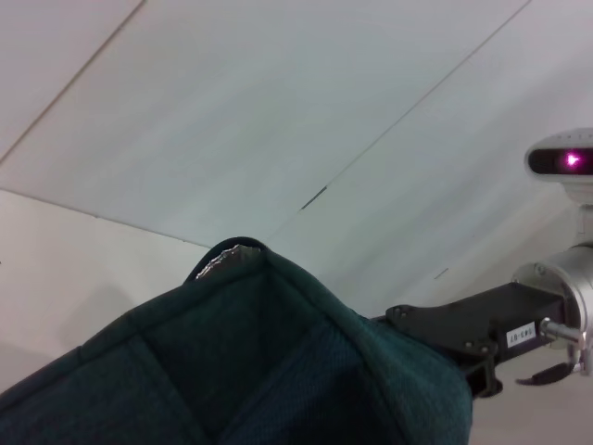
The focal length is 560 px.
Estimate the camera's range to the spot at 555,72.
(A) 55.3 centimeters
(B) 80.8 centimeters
B
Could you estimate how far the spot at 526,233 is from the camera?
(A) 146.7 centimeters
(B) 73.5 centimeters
A
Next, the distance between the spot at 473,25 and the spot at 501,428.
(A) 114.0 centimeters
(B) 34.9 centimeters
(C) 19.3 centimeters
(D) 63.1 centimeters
A
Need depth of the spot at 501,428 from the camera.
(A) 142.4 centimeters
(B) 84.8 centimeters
A
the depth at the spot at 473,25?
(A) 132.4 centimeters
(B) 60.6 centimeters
B
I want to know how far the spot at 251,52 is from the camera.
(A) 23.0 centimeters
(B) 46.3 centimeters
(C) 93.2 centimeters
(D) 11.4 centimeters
B
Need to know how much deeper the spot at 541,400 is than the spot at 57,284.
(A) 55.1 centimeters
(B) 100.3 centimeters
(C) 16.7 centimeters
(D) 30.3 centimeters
B
